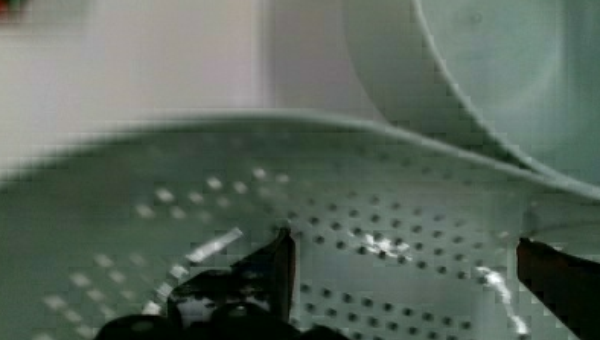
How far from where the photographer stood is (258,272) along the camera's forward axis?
12.5 cm

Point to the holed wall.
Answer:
(349, 238)

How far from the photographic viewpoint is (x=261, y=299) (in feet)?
0.36

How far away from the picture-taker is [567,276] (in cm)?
13.9

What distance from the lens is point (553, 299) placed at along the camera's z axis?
146 millimetres

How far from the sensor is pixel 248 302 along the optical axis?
10.6 centimetres
